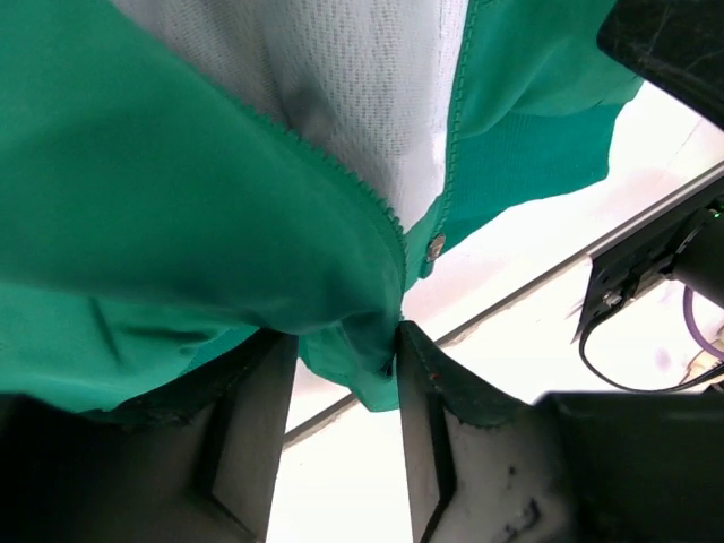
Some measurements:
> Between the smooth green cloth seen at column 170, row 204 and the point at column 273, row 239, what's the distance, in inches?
1.0 inches.
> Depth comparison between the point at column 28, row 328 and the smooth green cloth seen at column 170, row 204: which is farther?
The point at column 28, row 328.
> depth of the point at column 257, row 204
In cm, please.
10.5 centimetres.
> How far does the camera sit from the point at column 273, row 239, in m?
0.110 metres.
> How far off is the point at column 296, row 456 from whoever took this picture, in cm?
25.6 centimetres.
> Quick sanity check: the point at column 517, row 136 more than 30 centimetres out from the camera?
No.
